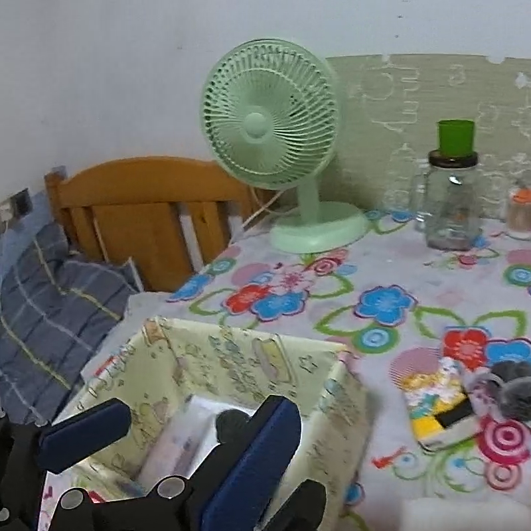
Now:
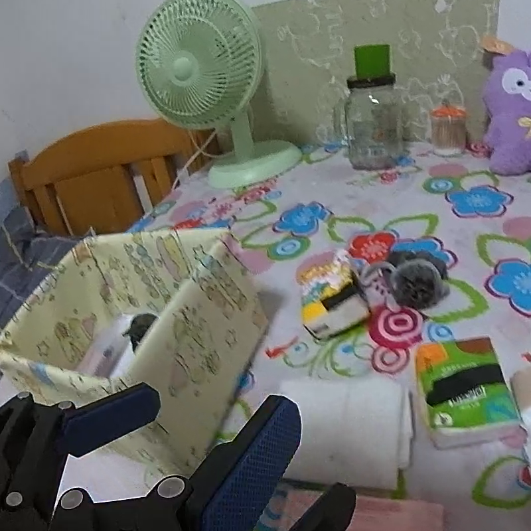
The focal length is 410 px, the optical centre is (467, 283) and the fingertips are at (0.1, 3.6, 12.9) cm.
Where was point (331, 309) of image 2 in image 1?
[447, 427]
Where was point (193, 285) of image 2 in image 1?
[322, 416]
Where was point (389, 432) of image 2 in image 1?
out of view
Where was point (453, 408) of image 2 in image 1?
out of view
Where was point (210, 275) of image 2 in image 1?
[335, 401]
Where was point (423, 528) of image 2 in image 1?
out of view
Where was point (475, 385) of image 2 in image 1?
out of view
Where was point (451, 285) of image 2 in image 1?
out of view
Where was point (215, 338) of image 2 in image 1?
[336, 462]
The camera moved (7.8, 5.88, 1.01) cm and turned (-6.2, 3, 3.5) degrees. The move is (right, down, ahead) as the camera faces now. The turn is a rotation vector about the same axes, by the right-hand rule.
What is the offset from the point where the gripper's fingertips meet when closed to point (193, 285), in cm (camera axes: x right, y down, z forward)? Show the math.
Same point in image 1: (322, 416)
Lens distortion: too large to triangulate
Estimated depth ≈ 21.4 cm
Right of the camera ≈ -17.1 cm
Down from the camera ≈ 0.1 cm
Offset = (right, down, depth) − fingertips = (-17.1, 0.1, 21.4) − (0.1, 3.6, 12.9) = (-17.2, -3.5, 8.5) cm
Between the fingers? no
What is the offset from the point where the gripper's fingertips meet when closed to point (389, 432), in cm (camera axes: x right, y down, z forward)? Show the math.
Same point in image 1: out of view, so can't triangulate
Estimated depth ≈ 22.7 cm
Right of the camera ≈ -4.6 cm
Down from the camera ≈ 8.8 cm
Offset = (right, down, depth) − fingertips = (-4.6, 8.8, 22.7) − (0.1, 3.6, 12.9) = (-4.7, 5.2, 9.8) cm
Between the fingers? no
